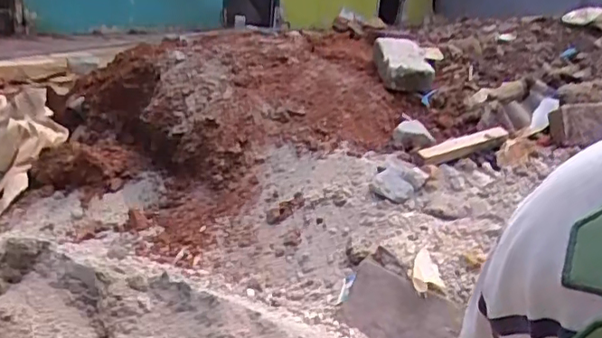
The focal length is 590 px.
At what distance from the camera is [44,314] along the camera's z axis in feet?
2.78

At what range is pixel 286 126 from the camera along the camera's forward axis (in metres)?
1.46

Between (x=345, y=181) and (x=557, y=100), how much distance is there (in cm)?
65.5

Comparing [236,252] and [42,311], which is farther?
[236,252]

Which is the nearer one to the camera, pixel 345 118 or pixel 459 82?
pixel 345 118

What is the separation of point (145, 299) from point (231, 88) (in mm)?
731

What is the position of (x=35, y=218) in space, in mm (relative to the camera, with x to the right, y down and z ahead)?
(-640, 119, 1414)

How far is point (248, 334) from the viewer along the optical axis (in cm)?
87.4

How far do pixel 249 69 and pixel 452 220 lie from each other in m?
0.70

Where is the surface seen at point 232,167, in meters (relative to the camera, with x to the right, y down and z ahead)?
(-0.160, -0.003, 1.376)

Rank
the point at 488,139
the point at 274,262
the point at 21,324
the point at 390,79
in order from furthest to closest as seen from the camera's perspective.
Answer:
the point at 390,79
the point at 488,139
the point at 274,262
the point at 21,324

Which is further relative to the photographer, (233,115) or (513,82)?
(513,82)

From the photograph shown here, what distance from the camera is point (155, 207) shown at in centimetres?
142.5

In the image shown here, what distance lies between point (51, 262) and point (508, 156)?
100.8 centimetres

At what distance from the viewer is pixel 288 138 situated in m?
1.43

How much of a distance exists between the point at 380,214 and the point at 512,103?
0.59m

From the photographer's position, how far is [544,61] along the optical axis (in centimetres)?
175.8

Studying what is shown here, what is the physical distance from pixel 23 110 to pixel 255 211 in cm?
99.1

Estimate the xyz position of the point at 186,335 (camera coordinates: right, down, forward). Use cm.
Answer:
(-17.3, 25.2, 88.5)

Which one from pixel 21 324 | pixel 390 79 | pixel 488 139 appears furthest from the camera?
pixel 390 79

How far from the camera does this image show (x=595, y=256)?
0.20 meters

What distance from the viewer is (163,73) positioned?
1.57 metres

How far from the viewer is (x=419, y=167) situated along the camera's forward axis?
4.358 ft
